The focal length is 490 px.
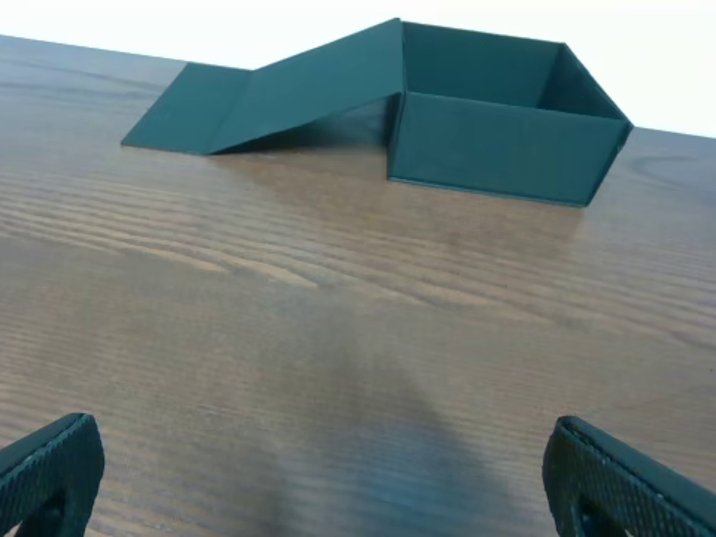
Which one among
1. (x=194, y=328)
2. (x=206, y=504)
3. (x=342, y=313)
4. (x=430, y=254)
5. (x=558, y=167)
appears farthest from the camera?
(x=558, y=167)

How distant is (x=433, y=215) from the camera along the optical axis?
0.41m

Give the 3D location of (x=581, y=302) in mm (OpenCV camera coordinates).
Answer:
(157, 24, 355)

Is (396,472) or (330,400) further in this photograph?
(330,400)

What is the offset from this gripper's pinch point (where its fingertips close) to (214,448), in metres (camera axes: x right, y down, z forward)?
(-0.063, 0.055, 0.139)

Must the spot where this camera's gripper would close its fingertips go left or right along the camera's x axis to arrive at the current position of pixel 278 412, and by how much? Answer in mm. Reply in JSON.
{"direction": "left", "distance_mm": 34}

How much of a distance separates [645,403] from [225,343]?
0.25 meters

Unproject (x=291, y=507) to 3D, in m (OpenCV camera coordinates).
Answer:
(-0.031, 0.110, 0.220)

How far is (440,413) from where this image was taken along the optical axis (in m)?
0.27

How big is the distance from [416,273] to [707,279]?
0.765ft

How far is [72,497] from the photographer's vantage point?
0.268 ft

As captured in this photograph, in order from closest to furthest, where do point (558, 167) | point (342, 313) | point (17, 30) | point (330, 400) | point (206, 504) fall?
point (206, 504)
point (330, 400)
point (342, 313)
point (558, 167)
point (17, 30)

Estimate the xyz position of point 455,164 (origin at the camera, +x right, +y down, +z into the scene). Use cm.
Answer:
(8.4, -9.0, 42.9)

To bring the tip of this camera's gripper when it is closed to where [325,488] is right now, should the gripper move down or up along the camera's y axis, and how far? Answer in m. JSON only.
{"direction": "down", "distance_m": 0.071}

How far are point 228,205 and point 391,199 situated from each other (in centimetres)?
13.6

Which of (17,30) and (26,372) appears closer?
(26,372)

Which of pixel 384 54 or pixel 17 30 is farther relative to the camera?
pixel 17 30

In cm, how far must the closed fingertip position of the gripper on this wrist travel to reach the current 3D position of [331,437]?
16.2

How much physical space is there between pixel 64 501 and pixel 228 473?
15.8cm

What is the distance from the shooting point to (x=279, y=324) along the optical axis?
0.978ft

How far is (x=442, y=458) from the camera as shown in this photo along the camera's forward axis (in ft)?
0.82

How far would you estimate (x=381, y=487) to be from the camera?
9.19 inches

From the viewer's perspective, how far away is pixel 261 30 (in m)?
0.57

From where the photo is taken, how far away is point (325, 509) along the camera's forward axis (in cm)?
22.2

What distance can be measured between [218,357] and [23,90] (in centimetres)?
41.0

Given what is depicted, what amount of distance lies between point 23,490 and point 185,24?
0.62 meters

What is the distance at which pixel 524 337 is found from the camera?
0.32m
